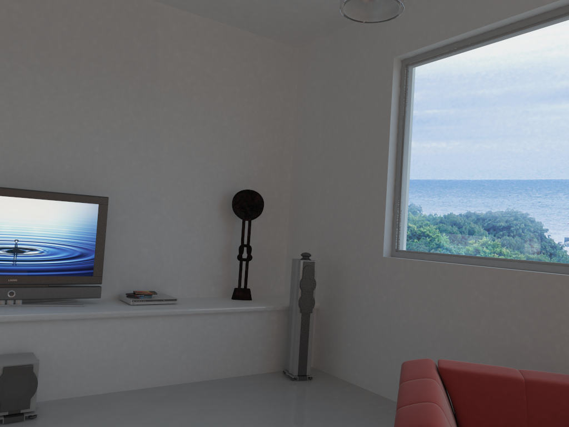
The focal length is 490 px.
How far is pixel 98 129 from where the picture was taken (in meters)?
4.44

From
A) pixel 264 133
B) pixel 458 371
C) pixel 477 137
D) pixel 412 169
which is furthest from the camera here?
pixel 264 133

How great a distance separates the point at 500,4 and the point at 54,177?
382 centimetres

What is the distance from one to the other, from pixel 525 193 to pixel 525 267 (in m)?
0.52

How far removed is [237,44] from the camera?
17.2 feet

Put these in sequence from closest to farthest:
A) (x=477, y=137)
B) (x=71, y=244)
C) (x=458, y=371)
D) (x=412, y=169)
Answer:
(x=458, y=371) < (x=477, y=137) < (x=71, y=244) < (x=412, y=169)

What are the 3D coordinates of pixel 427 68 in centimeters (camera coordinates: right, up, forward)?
(125, 127, 429)

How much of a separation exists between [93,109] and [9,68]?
708 millimetres

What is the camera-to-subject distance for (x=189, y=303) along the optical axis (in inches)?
179

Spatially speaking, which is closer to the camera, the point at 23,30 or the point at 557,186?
the point at 557,186

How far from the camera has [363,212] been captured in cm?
463

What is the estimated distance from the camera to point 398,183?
4430 millimetres

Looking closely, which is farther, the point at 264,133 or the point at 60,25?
the point at 264,133

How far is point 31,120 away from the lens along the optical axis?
4.14 metres

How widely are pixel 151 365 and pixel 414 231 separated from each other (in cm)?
251

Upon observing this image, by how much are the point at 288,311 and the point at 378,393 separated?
45.3 inches

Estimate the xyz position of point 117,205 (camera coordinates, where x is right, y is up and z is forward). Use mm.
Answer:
(-1538, 74, 4539)

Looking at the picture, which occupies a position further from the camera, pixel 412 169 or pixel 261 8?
pixel 261 8

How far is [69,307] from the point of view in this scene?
397 cm

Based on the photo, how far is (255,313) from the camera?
4686mm

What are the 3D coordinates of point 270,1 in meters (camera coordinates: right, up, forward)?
(-0.13, 1.98, 4.61)

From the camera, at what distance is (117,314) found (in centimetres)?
390

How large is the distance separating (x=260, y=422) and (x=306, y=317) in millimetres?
1282
